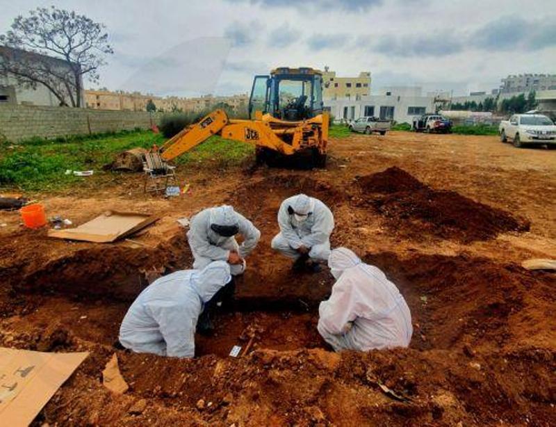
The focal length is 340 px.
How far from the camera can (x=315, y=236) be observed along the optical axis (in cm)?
434

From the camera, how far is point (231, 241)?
4.13 meters

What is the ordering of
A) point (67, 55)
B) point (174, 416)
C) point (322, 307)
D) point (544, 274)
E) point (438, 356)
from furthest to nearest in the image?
point (67, 55), point (544, 274), point (322, 307), point (438, 356), point (174, 416)

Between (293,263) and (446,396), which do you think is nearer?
(446,396)

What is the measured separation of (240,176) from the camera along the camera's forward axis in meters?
9.17

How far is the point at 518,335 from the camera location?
2.87 m

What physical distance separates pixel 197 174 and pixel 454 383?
27.4ft

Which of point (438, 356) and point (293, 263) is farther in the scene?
point (293, 263)

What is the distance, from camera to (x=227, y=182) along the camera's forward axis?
8.63 m

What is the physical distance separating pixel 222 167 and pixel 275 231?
17.1 feet

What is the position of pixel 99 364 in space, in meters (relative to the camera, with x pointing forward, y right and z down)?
(2.50, -1.30, 1.09)

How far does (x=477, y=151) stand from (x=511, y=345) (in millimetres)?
13961

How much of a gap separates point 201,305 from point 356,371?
4.57ft

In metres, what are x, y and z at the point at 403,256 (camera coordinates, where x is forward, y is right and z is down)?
(4.51, 1.64, 0.57)

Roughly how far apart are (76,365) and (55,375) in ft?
0.43

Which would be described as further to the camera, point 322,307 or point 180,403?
point 322,307

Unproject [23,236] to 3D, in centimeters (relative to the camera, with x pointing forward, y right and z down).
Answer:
(501, -370, 34)

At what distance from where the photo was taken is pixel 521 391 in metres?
2.28

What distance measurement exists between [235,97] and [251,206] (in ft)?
57.4

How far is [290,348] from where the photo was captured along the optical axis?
3.39 meters

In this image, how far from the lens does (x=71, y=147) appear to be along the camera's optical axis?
1366 centimetres

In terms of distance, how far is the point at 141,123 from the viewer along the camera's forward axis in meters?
24.0

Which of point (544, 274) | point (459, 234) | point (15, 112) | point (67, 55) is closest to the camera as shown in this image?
point (544, 274)
